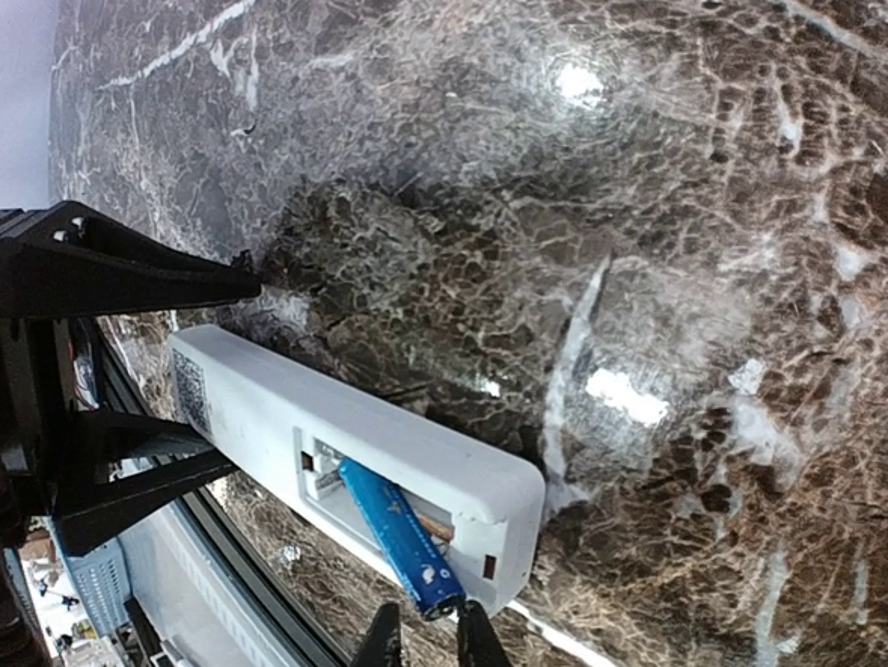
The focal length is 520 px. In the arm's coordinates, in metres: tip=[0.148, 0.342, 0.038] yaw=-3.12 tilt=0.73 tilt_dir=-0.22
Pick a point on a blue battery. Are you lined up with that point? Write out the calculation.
Blue battery: pixel (422, 571)
Spot straight below the gripper: (510, 555)
Offset right in the picture ≈ -0.004 m
Offset up in the picture ≈ 0.010 m (measured parallel to the ground, though from here the point appears below the landing spot)
Picture right, in the arm's axes = (cos(yaw), sin(yaw)) = (cos(-3.12), sin(-3.12)) = (-1.000, -0.022)
Picture up, in the arm's axes = (-sin(yaw), cos(yaw)) = (0.022, -1.000)
Move = offset right × picture right + offset up × picture up = -0.004 × (-1.000, -0.022) + 0.010 × (0.022, -1.000) = (0.004, -0.010) m
New position = tip + move = (0.148, 0.342) + (0.004, -0.010) = (0.152, 0.332) m
Length of the move = √(0.004² + (-0.010)²) = 0.011 m
Lined up (within 0.02 m)? 0.011 < 0.02, so yes
